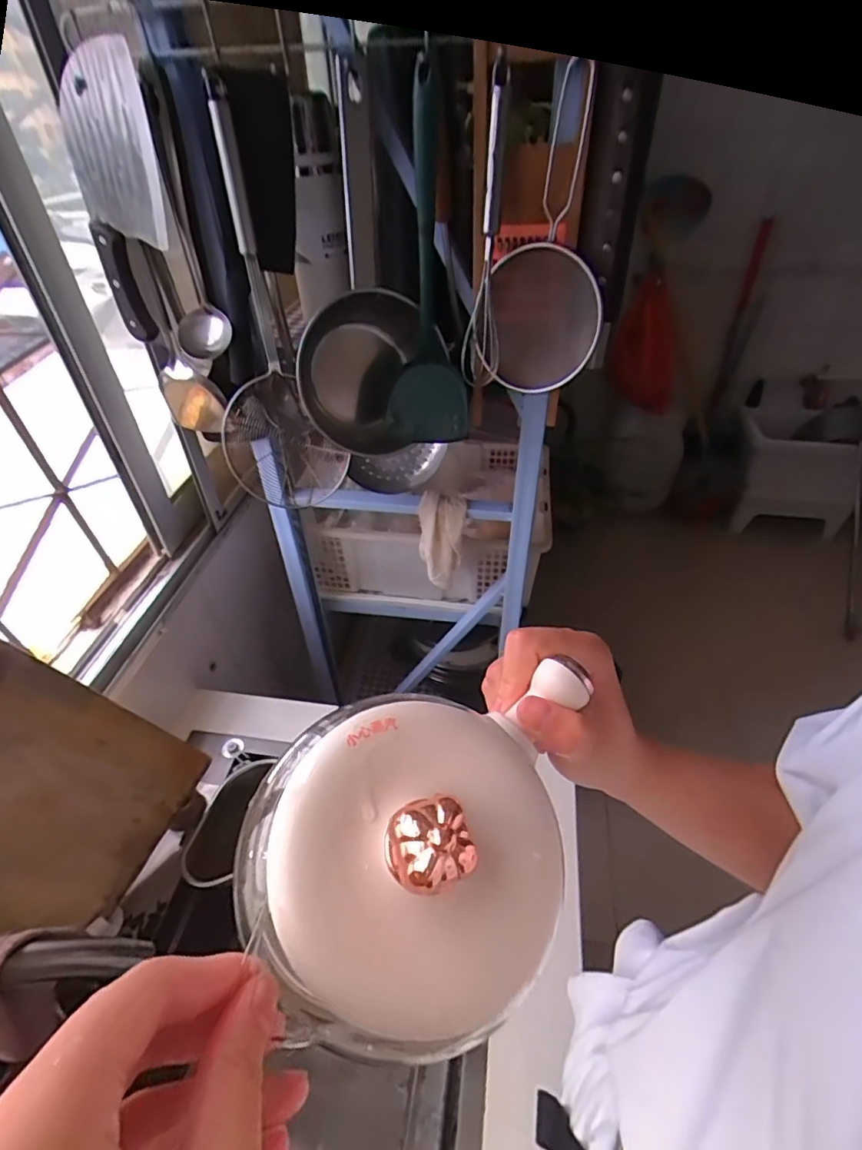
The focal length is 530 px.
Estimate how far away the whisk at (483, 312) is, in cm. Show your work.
Edges: (493, 63), (481, 386)
Actual span ≈ 31.0 cm
Span in the image = sqrt((493 - 481)^2 + (386 - 63)^2) = 323 px
Distance from the camera = focal length * actual span / span in the image = 530 * 31.0 / 323 = 50.9 cm
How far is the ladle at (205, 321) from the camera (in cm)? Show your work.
Edges: (154, 88), (195, 361)
Actual span ≈ 28.1 cm
Span in the image = sqrt((195 - 154)^2 + (361 - 88)^2) = 276 px
Distance from the camera = focal length * actual span / span in the image = 530 * 28.1 / 276 = 54.0 cm
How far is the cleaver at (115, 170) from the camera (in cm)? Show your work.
Edges: (84, 40), (155, 339)
Actual span ≈ 31.1 cm
Span in the image = sqrt((155 - 84)^2 + (339 - 40)^2) = 307 px
Distance from the camera = focal length * actual span / span in the image = 530 * 31.1 / 307 = 53.7 cm
